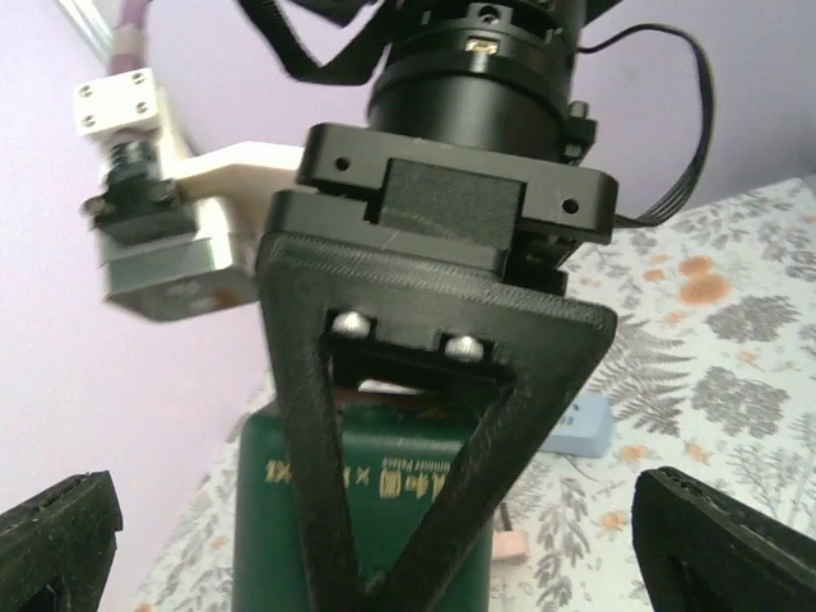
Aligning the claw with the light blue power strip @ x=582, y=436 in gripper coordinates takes 16.4 centimeters right and 19.9 centimeters down.
